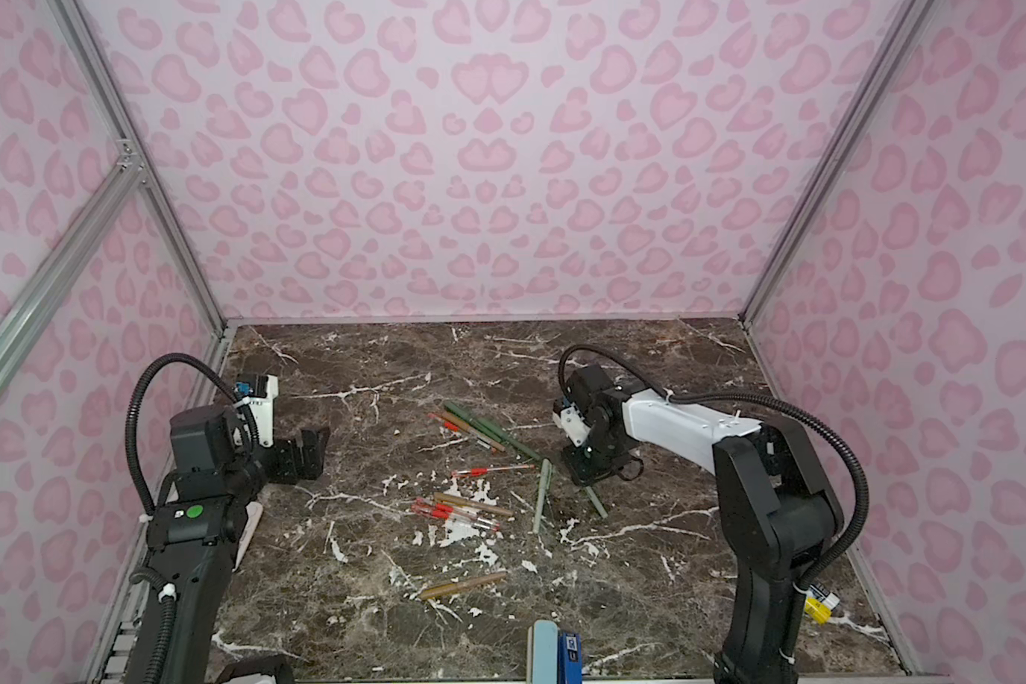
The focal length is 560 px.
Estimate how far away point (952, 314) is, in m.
0.776
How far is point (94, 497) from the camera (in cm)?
87.8
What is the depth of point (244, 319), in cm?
126.3
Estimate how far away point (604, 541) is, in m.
0.909
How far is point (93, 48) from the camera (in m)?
0.816
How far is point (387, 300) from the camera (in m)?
1.233
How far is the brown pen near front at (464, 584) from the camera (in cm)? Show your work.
Opposite edges: (420, 595), (507, 574)
Physical span: about 14.0 cm
Span in the image = sqrt((507 - 420)^2 + (595 - 574)^2) = 89 px
Distance = focal length * physical span / span in the image = 560 * 14.0 / 89 = 88.1 cm
